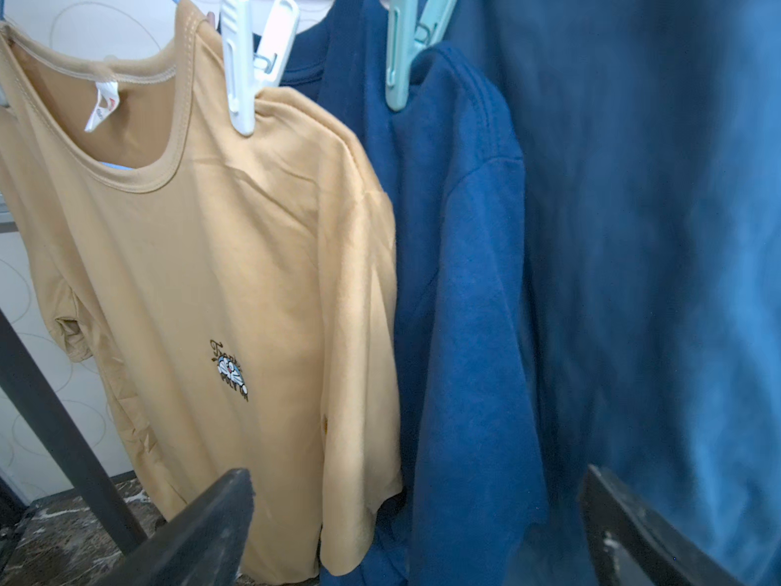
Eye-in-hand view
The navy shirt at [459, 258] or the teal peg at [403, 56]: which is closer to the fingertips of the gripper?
The navy shirt.
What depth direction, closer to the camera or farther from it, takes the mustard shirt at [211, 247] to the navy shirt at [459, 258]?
Closer.
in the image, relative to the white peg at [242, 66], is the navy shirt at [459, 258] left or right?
Right.
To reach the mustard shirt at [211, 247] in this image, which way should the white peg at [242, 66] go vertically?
Down.
